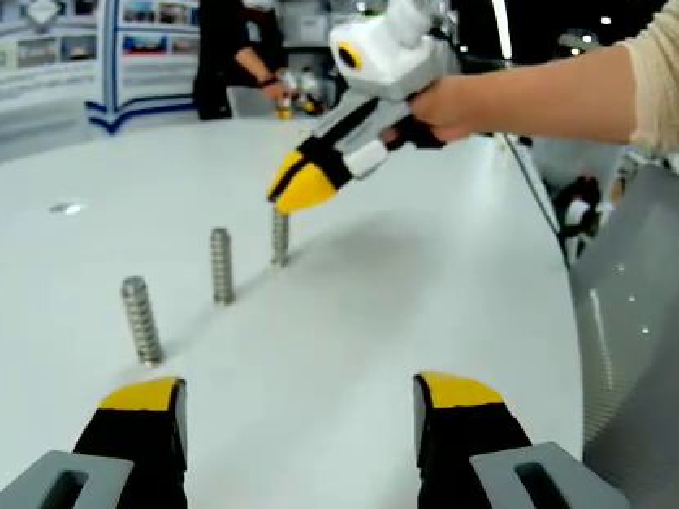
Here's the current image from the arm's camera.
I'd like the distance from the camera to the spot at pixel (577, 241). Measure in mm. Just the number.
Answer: 899
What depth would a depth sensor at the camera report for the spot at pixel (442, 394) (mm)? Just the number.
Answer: 98
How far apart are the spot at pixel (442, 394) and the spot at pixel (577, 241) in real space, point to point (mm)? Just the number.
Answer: 1080
